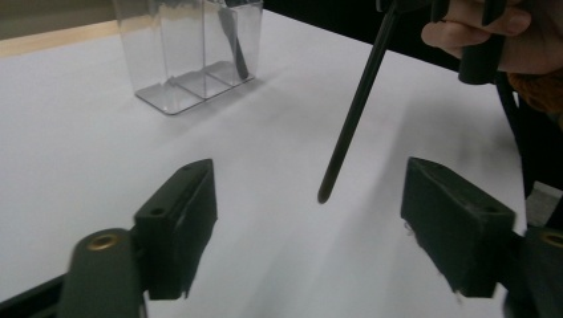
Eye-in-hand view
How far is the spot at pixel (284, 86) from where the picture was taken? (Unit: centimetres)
33.9 cm.
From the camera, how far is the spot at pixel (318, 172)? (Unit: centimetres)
23.7 cm.
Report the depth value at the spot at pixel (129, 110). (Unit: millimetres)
262 mm.
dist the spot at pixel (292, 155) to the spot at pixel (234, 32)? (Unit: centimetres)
13.3 cm.
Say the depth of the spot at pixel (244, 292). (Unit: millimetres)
158 mm.
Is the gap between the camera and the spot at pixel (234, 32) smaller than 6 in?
No.
